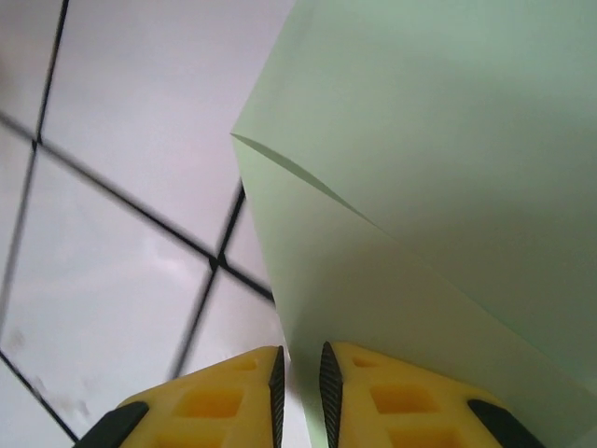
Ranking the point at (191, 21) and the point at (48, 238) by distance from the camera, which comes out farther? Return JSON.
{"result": "point at (48, 238)"}
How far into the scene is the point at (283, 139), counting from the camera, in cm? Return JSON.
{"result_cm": 9.4}
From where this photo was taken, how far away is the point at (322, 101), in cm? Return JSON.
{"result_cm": 9.0}
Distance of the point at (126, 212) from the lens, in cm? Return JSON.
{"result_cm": 12.5}
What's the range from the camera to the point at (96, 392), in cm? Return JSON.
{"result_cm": 13.8}
